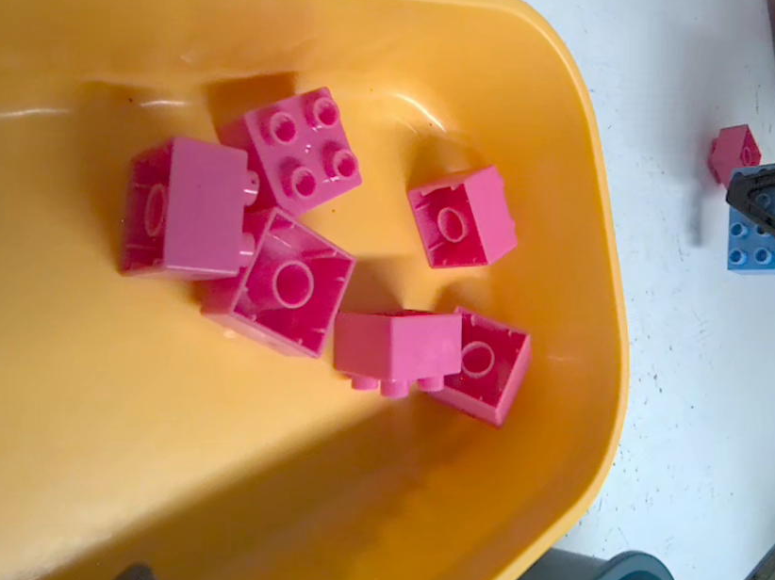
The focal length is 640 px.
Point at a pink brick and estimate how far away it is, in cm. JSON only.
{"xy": [393, 350], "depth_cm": 20.0}
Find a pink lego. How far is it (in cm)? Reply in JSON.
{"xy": [463, 213], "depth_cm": 23.8}
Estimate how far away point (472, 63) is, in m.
0.229
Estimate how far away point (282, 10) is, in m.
0.156
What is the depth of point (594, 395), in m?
0.240
